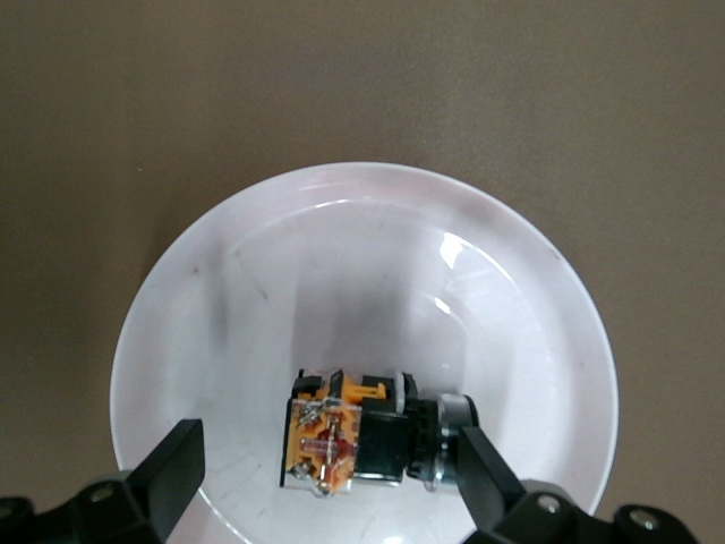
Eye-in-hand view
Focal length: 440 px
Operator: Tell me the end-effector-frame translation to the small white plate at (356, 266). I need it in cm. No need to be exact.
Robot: Right: 1 cm, up: 6 cm, forward: 1 cm.
